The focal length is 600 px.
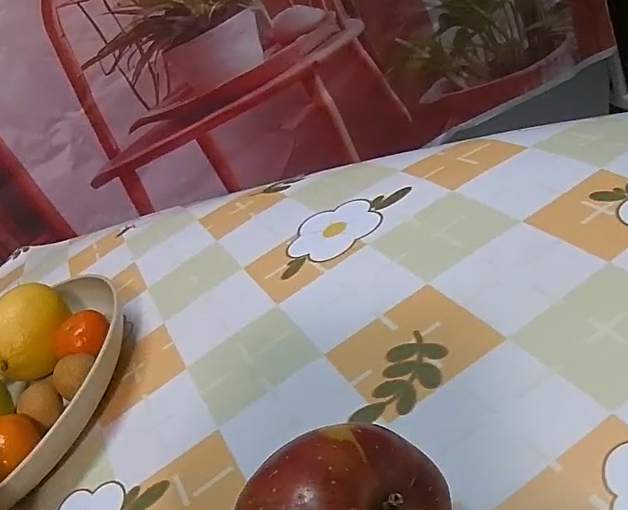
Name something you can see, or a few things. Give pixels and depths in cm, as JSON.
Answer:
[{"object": "bowl", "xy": [100, 367], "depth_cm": 29.2}]

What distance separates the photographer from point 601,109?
45.41 inches

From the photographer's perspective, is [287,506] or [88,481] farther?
[88,481]

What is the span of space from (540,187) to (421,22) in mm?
746

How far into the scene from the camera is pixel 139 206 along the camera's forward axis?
0.90 metres

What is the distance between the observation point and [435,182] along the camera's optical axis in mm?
340

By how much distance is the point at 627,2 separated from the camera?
41.81 inches

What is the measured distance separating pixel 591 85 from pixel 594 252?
1.05 m

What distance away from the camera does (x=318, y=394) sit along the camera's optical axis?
0.796 feet

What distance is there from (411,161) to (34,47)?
627mm

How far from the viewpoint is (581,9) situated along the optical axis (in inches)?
40.32

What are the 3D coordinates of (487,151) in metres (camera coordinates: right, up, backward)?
(0.099, 0.063, -0.345)

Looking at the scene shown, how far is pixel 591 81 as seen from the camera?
1.11 meters

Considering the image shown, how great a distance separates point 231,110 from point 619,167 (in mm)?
696

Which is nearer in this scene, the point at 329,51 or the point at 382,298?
the point at 382,298

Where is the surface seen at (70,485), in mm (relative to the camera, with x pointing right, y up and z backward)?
(-123, -109, -271)

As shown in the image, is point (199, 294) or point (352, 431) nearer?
point (352, 431)

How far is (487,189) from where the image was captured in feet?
1.02
